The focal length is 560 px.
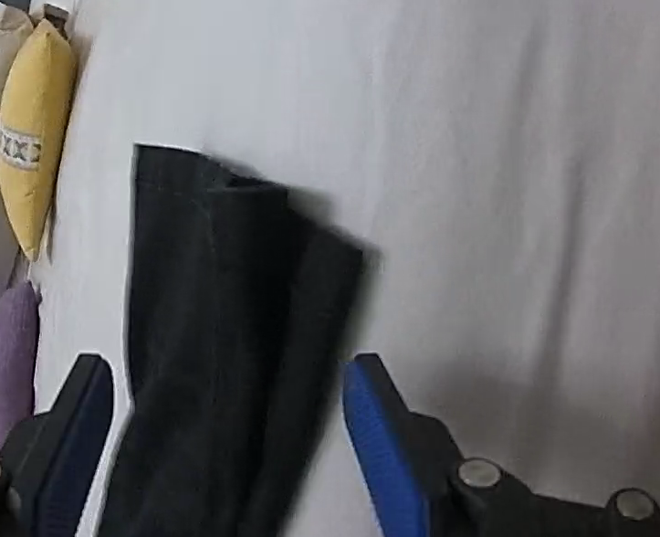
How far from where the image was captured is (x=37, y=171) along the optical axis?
1006 mm

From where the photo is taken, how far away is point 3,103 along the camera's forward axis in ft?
3.36

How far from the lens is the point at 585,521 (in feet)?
0.28

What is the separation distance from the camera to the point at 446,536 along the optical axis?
8.2 centimetres

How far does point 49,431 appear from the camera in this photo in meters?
0.09

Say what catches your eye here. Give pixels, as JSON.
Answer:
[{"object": "pants", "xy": [223, 335]}]

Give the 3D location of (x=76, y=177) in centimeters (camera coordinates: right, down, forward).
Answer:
(-42.2, -15.0, 87.7)

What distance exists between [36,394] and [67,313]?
0.43 m

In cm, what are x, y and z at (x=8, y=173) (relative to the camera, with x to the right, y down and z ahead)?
(-65.5, -18.9, 102.5)

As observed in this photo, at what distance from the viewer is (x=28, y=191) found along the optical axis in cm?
101.8

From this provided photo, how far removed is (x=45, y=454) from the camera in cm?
8.5

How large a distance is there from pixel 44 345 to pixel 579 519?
122.2cm

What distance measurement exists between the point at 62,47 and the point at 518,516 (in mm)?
1165

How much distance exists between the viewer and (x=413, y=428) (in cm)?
10.5
